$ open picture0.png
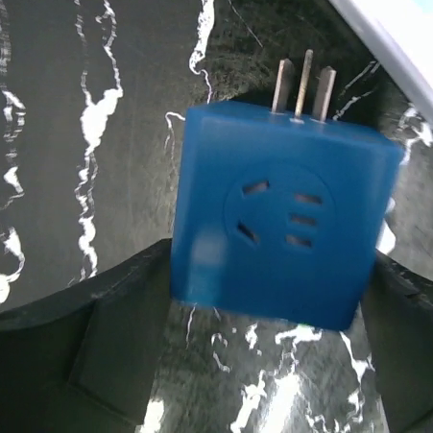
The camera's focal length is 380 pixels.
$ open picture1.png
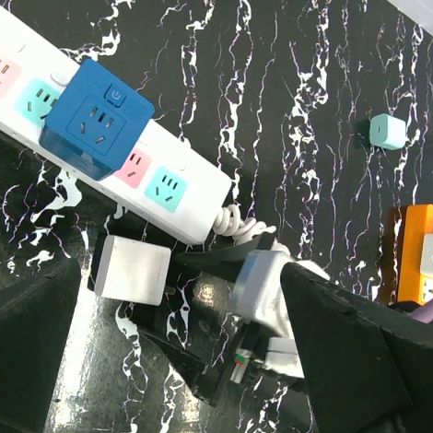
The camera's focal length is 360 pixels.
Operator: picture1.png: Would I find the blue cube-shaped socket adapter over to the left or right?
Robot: Left
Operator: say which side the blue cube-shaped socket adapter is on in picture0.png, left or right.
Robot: Right
